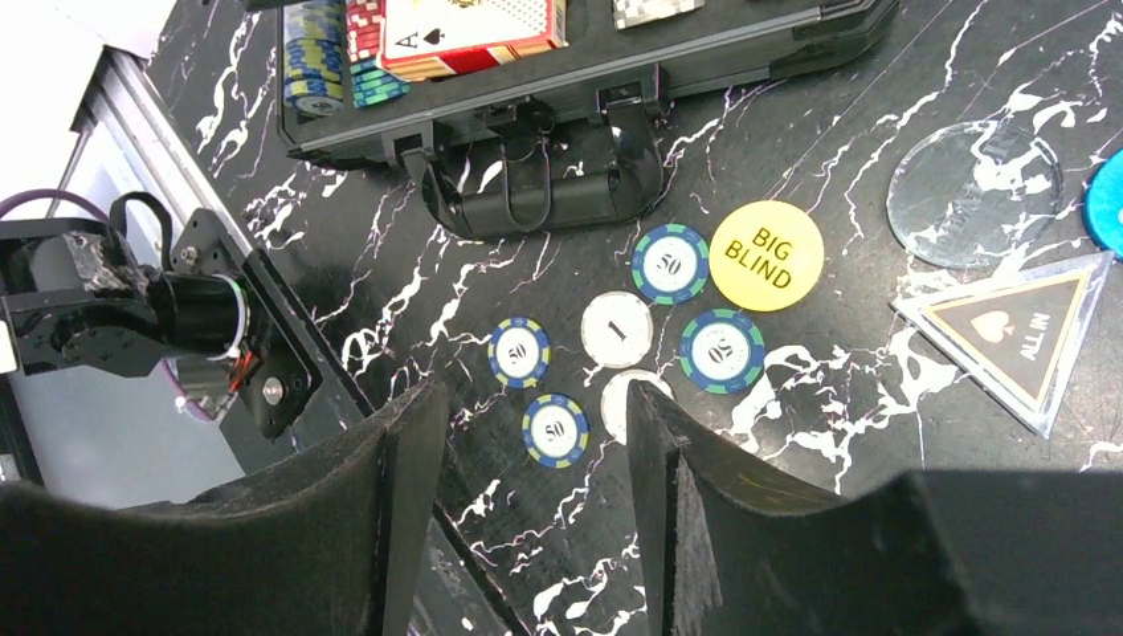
Query: is the yellow button thinner than 8.7 centimetres across
Result: yes
Query: Checking: how far is the yellow button from my camera right now? Roughly is fine. Spell it out.
Result: twenty-six centimetres
